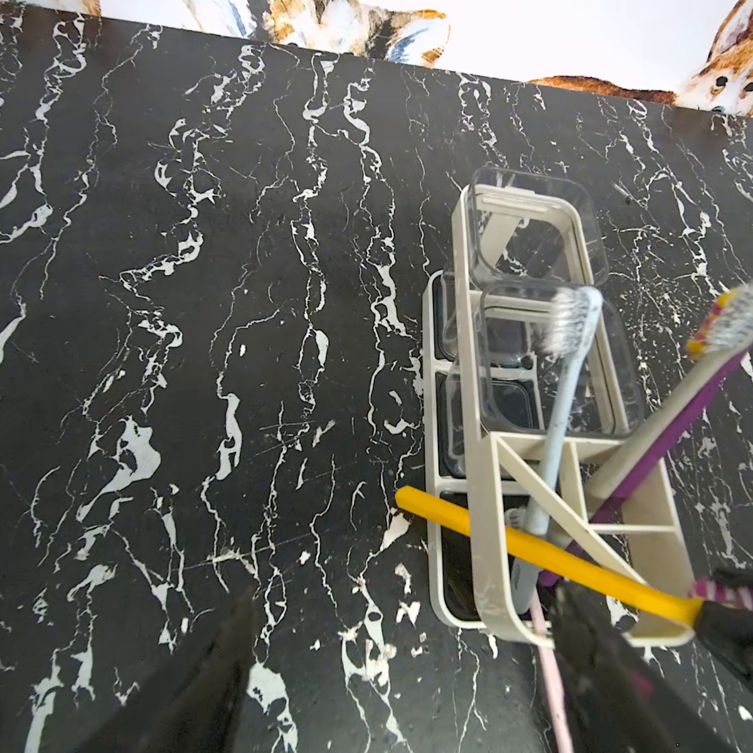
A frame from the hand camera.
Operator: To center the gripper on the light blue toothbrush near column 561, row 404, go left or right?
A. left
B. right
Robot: B.
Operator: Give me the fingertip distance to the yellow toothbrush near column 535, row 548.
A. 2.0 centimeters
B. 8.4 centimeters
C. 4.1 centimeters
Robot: B.
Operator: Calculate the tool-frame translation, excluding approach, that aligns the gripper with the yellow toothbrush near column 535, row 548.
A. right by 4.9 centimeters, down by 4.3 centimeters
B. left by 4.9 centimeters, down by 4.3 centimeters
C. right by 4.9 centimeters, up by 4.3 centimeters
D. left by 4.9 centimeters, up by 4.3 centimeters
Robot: A.
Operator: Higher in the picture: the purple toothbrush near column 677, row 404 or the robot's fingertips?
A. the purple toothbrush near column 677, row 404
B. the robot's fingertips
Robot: A.
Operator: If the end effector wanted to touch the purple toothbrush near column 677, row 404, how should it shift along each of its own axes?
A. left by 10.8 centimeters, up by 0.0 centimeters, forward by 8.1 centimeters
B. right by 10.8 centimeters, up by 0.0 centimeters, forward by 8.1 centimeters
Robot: B.
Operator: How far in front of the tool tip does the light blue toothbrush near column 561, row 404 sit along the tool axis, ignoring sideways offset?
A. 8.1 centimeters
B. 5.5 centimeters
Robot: A.
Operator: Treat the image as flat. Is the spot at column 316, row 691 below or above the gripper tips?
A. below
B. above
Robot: A.
